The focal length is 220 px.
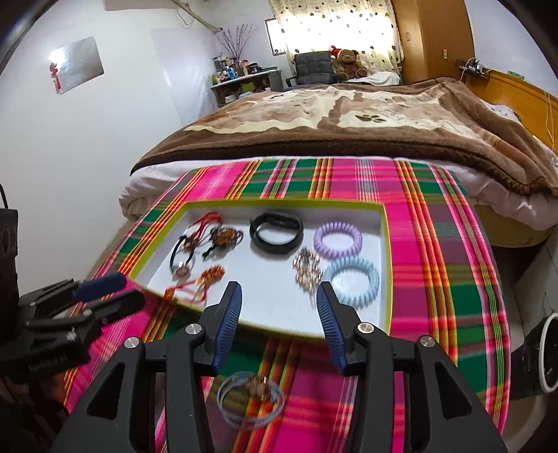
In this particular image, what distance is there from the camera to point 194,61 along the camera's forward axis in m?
1.605

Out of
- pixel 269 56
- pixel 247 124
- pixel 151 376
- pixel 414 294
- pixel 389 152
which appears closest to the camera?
pixel 151 376

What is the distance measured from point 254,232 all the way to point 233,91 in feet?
8.481

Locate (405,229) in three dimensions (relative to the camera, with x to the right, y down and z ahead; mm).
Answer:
(150, -5, 220)

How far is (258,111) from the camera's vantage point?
96.9cm

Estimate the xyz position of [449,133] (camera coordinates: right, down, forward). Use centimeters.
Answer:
(55.8, -32.8, 47.2)

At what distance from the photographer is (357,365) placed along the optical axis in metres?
0.063

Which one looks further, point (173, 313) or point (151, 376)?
point (173, 313)

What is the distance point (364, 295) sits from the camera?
0.567ft

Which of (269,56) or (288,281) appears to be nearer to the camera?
(288,281)

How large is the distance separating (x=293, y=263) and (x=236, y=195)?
0.178 m

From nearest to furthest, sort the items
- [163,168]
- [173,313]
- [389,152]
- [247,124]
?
[173,313], [389,152], [163,168], [247,124]

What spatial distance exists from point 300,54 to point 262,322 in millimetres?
2663

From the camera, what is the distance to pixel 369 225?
22.8cm

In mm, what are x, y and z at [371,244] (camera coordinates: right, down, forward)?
(102, 12, 217)

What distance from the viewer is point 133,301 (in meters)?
0.124

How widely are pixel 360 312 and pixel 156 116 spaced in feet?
6.393

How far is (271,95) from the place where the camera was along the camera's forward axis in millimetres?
1484

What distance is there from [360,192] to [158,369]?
0.302m

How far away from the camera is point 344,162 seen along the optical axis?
351 mm

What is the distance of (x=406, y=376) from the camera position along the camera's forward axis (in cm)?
6.0

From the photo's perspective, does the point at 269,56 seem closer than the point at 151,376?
No

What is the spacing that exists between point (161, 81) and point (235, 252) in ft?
6.532
